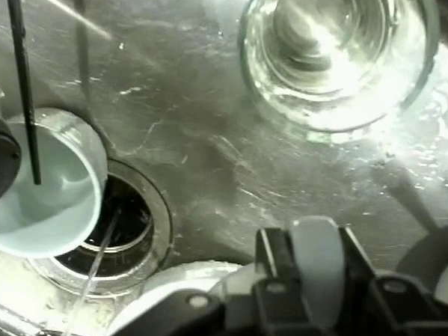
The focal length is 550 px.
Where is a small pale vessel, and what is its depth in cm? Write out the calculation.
Pixel: (71, 215)
Edge pixels: (22, 258), (75, 114)
Size in pixels = √((75 − 22)² + (258 − 114)²) = 153 px
Actual size ≈ 9.8 cm
Depth = focal length × actual size / size in pixels = 550 × 9.8 / 153 = 35.2 cm
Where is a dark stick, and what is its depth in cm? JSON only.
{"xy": [21, 57], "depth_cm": 29.3}
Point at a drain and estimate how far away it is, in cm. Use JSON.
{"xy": [126, 215], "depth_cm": 41.5}
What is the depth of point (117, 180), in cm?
40.3
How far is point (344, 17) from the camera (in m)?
0.33
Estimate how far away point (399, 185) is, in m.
0.40
